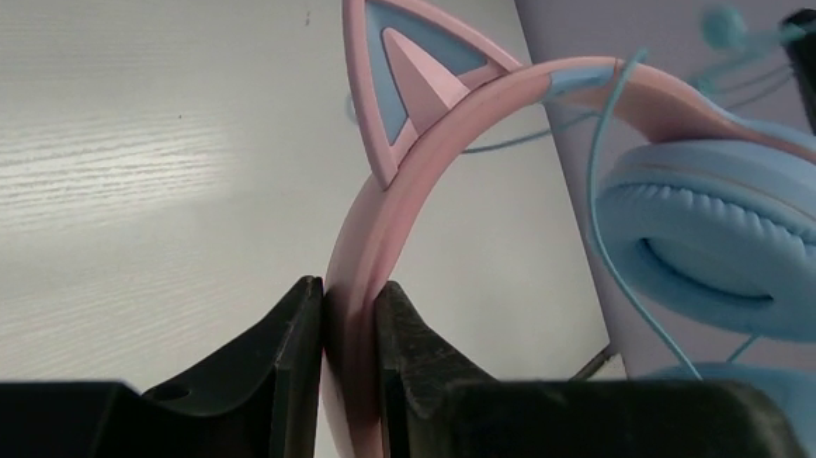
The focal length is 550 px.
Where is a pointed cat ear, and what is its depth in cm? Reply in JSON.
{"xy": [417, 59], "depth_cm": 14.1}
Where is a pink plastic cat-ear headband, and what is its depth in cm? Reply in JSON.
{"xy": [433, 83], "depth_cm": 14.2}
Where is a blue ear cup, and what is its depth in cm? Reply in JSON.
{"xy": [708, 221], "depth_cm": 16.3}
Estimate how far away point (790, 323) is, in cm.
16.7
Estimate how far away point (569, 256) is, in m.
0.843
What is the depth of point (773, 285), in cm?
16.3
